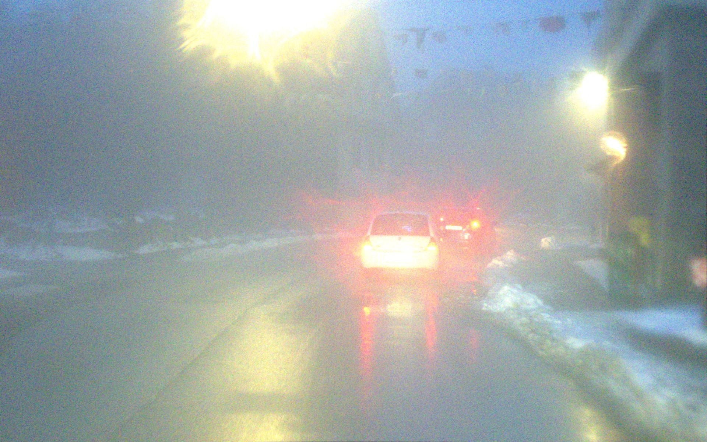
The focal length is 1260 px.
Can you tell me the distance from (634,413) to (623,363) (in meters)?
1.96

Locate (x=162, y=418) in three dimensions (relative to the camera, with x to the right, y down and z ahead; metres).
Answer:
(-1.28, 1.37, 8.59)

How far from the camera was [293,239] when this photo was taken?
2182 mm

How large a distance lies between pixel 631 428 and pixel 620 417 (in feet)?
1.75

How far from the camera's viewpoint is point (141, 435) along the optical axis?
803 cm

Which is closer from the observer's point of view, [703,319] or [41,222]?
[703,319]

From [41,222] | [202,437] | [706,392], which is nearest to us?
[202,437]

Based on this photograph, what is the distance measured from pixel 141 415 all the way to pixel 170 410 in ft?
0.74

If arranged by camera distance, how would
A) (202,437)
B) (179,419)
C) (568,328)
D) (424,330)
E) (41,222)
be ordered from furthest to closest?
(41,222), (424,330), (568,328), (179,419), (202,437)

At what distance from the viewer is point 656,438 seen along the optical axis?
840 centimetres

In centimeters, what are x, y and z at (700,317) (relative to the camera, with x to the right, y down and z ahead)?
(470, 135, 1698)

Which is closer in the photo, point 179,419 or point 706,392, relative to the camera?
point 179,419

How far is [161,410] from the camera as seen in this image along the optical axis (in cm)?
910

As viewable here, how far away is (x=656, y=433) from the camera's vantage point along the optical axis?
848 cm

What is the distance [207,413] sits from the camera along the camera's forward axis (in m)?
8.78

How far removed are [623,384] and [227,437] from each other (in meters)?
3.86

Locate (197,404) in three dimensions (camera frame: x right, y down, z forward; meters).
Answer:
(-1.14, 1.39, 9.41)

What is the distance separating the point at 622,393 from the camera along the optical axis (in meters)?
10.1

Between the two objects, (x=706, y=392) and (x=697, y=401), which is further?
(x=706, y=392)

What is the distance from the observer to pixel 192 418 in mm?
8734

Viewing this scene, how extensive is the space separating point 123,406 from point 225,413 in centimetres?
85

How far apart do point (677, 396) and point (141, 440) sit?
157 inches

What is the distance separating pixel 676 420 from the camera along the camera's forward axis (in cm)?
863
